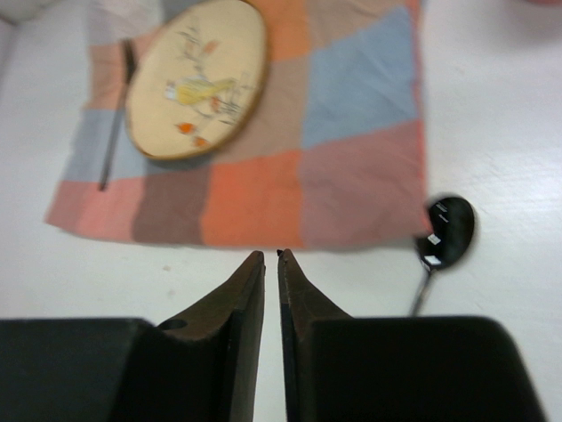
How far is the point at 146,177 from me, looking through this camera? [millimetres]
408 mm

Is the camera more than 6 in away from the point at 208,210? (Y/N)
Y

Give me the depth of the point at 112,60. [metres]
0.489 m

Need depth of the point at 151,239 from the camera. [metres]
0.380 m

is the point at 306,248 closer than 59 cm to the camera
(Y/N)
Y

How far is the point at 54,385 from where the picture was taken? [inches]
1.2 in

